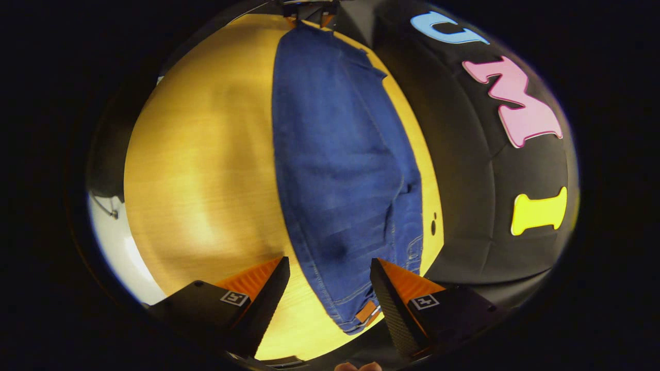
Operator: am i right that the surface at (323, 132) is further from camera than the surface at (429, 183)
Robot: No.
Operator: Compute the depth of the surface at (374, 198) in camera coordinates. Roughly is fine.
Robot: About 22 cm.
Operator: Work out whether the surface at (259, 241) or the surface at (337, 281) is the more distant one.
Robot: The surface at (337, 281).
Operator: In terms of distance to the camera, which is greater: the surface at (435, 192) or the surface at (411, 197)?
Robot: The surface at (435, 192).
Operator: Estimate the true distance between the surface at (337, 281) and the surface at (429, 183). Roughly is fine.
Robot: About 46 cm.
